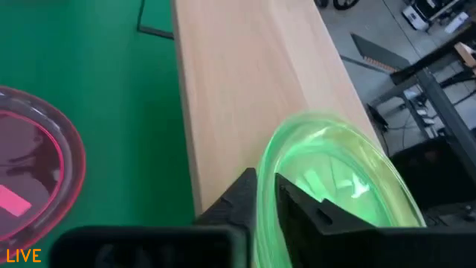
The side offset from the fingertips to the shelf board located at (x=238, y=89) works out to 1.1 centimeters to the left.
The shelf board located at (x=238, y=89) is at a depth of 16.9 centimeters.
